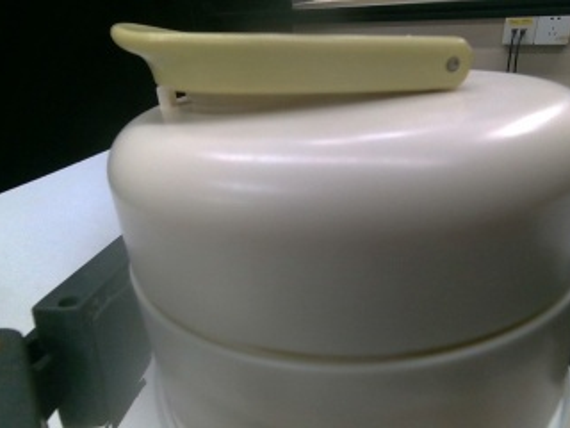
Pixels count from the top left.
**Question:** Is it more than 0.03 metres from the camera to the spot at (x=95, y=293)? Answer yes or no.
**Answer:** Yes

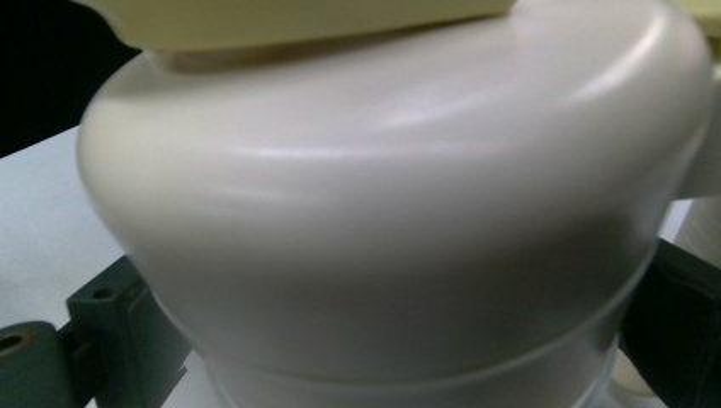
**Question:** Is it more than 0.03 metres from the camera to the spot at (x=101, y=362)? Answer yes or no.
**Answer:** Yes

